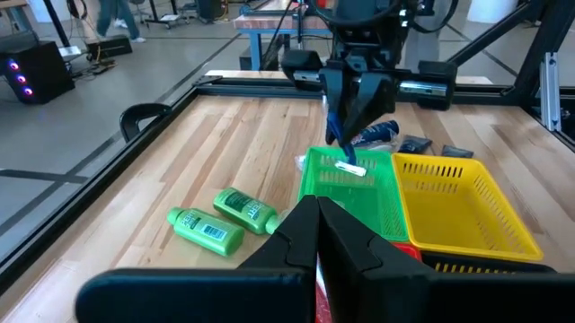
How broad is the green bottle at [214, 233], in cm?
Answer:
To grasp the green bottle at [214, 233], the gripper must open about 3.4 centimeters.
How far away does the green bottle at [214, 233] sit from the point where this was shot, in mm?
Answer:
The green bottle at [214, 233] lies at roughly 327 millimeters from the camera.
